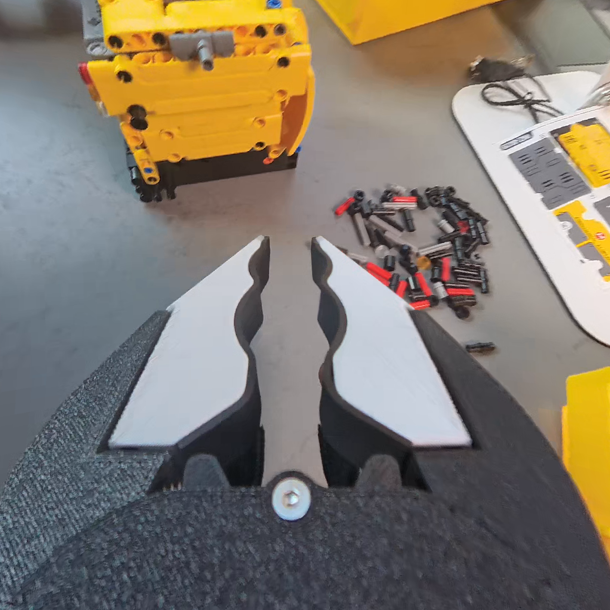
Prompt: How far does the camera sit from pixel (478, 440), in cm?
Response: 6.7

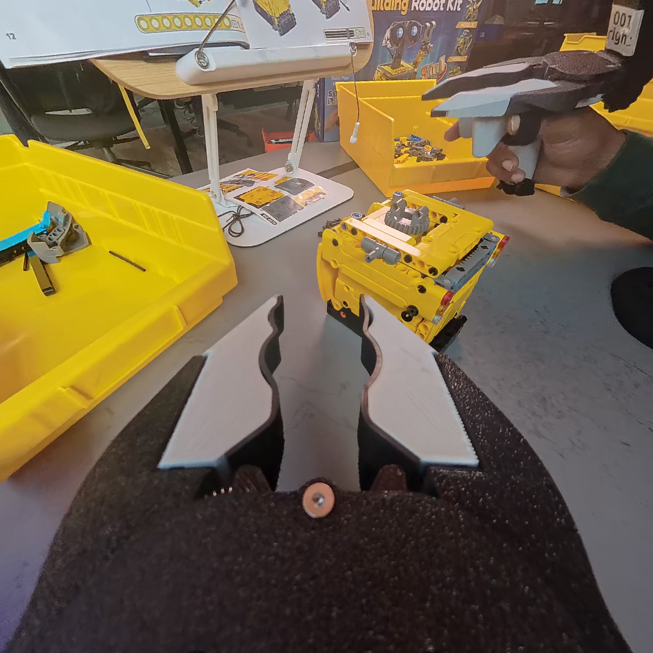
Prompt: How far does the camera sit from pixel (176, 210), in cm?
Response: 22.9

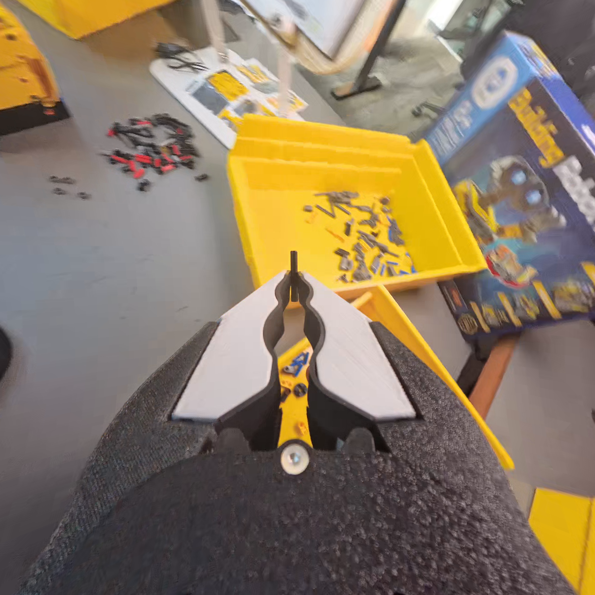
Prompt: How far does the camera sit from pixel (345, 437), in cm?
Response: 7.2

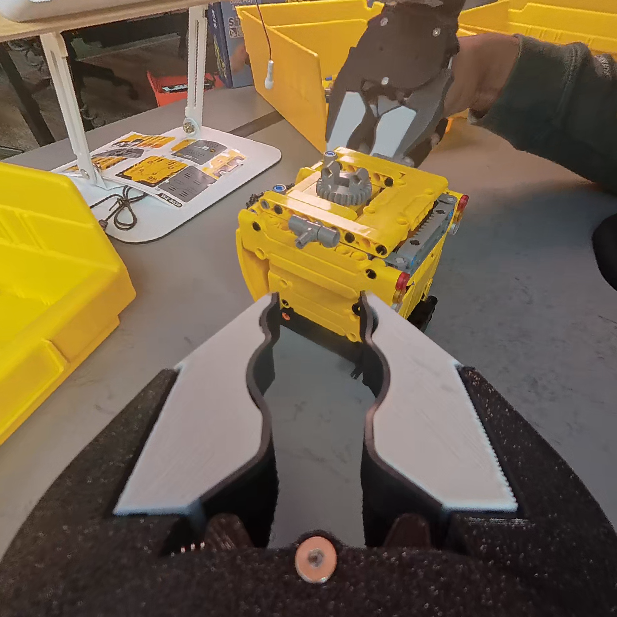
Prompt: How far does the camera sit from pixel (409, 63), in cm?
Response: 27.2

